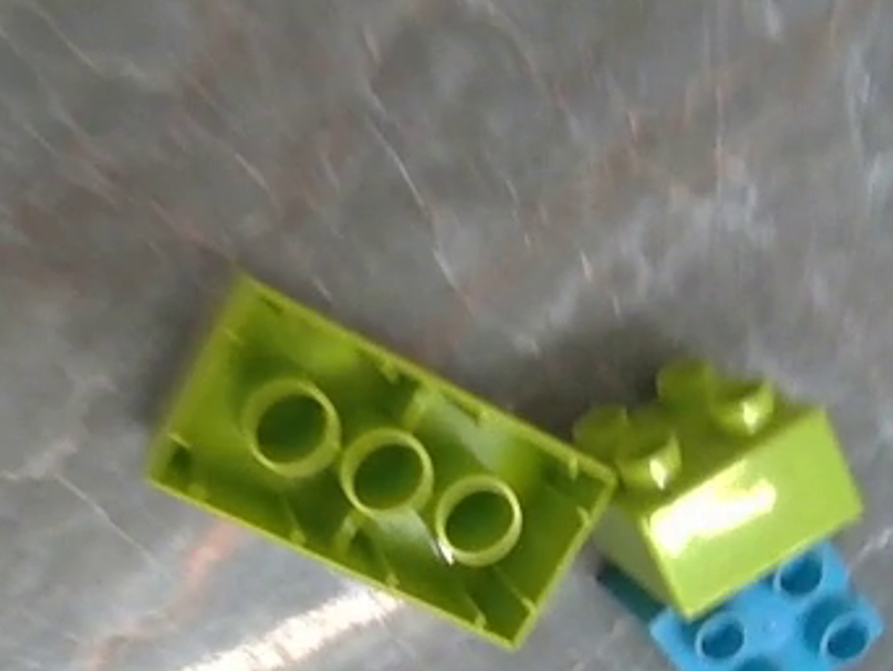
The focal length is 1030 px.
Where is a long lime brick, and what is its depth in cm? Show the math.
Location: (374, 463)
Edge pixels: (188, 372), (562, 569)
Apparent size = sqrt((562 - 188)**2 + (569 - 372)**2) = 423 px
Real size ~ 6.4 cm
Depth = focal length * real size / apparent size = 1030 * 6.4 / 423 = 15.6 cm
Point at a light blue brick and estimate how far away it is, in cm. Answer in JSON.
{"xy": [766, 635], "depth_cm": 16.8}
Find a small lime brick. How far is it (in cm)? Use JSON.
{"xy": [721, 484], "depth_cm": 14.6}
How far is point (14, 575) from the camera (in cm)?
16.7
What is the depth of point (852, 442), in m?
0.184
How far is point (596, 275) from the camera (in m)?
0.168
